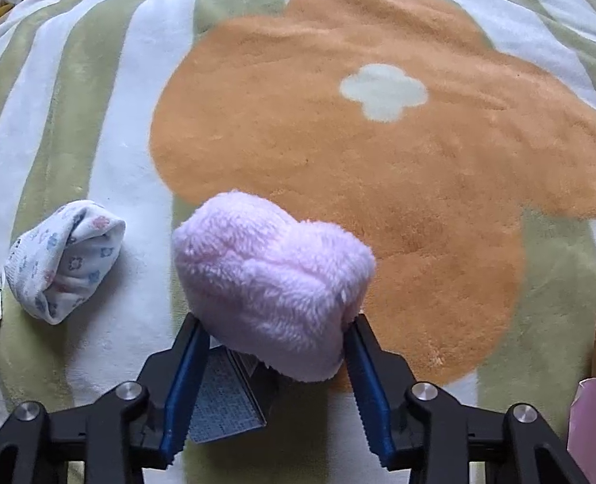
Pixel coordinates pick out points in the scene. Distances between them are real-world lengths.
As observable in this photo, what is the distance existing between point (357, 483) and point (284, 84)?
0.21m

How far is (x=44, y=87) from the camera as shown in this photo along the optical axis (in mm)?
234

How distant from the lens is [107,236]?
0.504 ft

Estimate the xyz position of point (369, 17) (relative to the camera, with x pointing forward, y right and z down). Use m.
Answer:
(0.206, 0.052, -0.155)

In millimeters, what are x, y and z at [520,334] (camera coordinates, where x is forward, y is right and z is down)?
(127, 97, 40)

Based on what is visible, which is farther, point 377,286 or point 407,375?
point 377,286

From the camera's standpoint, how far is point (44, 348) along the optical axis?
15.8 cm

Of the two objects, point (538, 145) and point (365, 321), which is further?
point (538, 145)

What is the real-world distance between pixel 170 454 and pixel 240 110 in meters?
0.18

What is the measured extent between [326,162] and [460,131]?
70mm

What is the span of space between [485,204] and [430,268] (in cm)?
4.0

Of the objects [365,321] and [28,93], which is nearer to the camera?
[365,321]

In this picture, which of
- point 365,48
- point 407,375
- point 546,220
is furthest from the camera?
point 365,48

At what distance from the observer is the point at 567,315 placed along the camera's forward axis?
12.1 cm

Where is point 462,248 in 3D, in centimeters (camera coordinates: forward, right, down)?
(14.1, 7.1, 0.3)

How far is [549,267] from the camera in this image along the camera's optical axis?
0.13 m

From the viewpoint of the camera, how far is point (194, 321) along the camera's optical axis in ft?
0.36

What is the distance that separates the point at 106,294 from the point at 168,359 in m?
0.10

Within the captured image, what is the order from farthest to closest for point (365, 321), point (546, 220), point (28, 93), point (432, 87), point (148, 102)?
point (28, 93) > point (148, 102) > point (432, 87) > point (546, 220) > point (365, 321)

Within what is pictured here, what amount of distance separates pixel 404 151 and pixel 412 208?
0.096 feet

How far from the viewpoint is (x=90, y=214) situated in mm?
148

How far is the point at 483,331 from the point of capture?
0.13 meters

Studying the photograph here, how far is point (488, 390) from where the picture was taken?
4.95 inches
